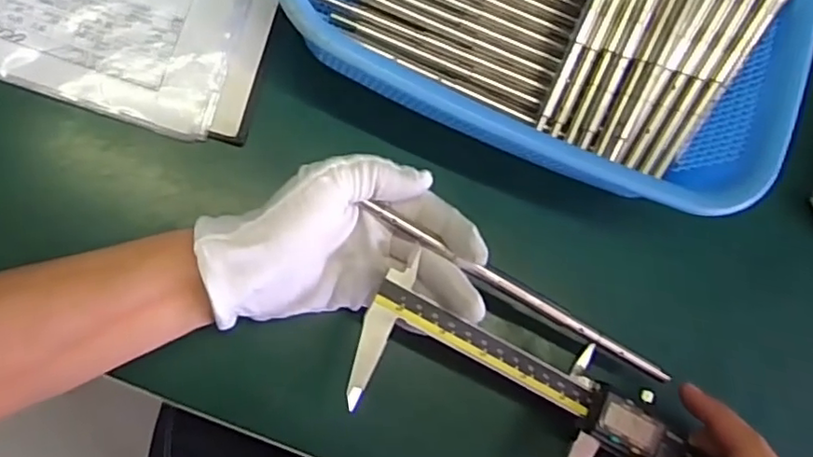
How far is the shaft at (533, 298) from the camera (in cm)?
33.1
